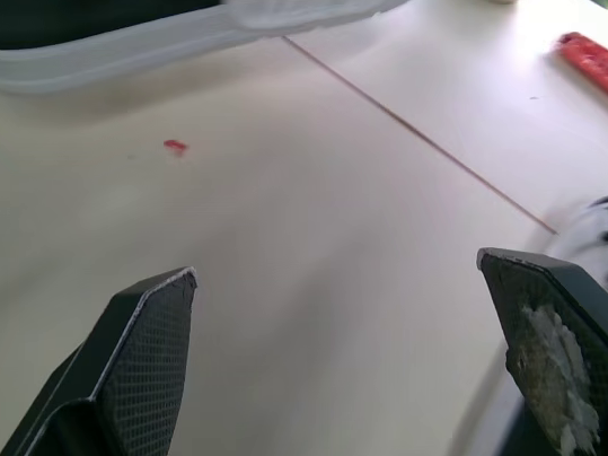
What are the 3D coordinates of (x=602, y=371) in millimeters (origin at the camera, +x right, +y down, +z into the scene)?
(42, 20, 60)

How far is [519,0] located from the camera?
47.2 cm

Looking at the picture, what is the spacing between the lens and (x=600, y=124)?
1.226 ft

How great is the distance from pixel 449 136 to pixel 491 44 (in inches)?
6.38

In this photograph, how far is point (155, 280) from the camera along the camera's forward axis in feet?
0.293

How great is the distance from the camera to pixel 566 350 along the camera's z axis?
0.222 feet

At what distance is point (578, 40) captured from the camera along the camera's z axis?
400 mm

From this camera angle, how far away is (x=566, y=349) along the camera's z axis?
0.068 meters

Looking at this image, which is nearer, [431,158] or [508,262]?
[508,262]

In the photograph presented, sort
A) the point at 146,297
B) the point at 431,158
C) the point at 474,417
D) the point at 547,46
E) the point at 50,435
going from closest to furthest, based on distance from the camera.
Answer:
the point at 50,435 < the point at 146,297 < the point at 474,417 < the point at 431,158 < the point at 547,46

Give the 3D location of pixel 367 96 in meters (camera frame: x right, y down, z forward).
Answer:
(0.045, -0.094, 0.317)

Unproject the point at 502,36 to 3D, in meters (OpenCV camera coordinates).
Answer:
(0.192, -0.186, 0.424)

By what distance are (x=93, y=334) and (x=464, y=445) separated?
0.168 m

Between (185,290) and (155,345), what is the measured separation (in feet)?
0.081

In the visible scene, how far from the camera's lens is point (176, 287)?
0.303ft

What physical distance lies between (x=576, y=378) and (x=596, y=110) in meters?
0.409

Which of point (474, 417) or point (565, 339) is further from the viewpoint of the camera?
point (474, 417)

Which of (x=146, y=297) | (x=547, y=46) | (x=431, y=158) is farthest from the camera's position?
(x=547, y=46)

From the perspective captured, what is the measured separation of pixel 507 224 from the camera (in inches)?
10.60

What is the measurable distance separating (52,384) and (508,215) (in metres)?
0.271

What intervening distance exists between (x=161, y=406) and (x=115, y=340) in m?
0.017

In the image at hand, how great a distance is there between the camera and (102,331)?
0.069 meters
